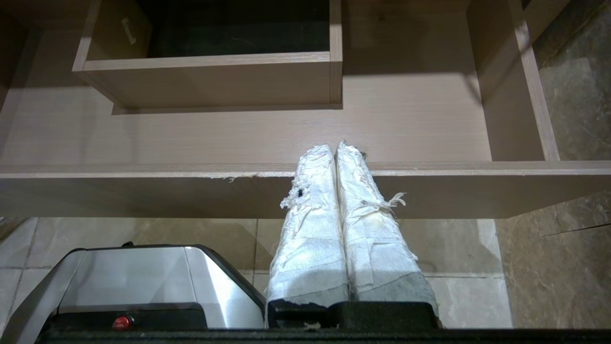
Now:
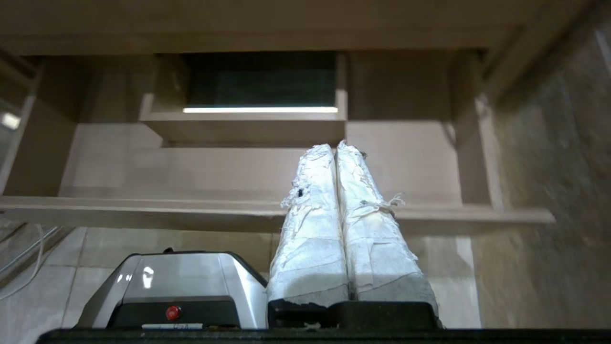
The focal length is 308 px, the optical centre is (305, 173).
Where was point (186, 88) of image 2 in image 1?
[146, 45]
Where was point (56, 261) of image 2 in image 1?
[1, 262]
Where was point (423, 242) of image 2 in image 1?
[437, 230]
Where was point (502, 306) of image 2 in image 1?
[545, 305]
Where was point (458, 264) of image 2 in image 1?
[482, 256]
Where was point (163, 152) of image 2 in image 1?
[116, 120]
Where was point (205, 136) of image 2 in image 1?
[164, 95]
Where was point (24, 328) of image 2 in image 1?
out of view
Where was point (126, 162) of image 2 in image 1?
[68, 133]
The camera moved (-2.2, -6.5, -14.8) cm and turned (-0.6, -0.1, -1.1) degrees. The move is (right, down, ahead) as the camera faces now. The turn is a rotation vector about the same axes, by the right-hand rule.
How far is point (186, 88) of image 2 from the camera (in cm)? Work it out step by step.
Same point in image 1: (146, 45)
Lens distortion: small
Without the rotation = (146, 45) rotated by (0.6, 0.1, 1.1) degrees = (148, 38)
Disparity in y = 38 - 88 = -50 px
Pixels from centre = 38 - 173 = -135 px
Depth = (focal length · move down - pixels from centre · move ahead) / disparity = (308 · (-6.5) - (-135) · (-14.8)) / (-50) = (-2002 - 1998) / (-50) = -4000 / (-50) = 80.0 cm
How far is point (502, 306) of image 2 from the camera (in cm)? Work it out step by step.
Same point in image 1: (545, 305)
Lens distortion: small
Without the rotation = (545, 305) rotated by (0.6, 0.1, 1.1) degrees = (542, 306)
Disparity in x = 542 - 502 = 40 px
Pixels from centre = 542 - 305 = 237 px
Depth = (focal length · move right - pixels from centre · move ahead) / disparity = (308 · (-2.2) - 237 · (-14.8)) / 40 = (-677.6 - (-3507.6)) / 40 = 2830 / 40 = 70.8 cm
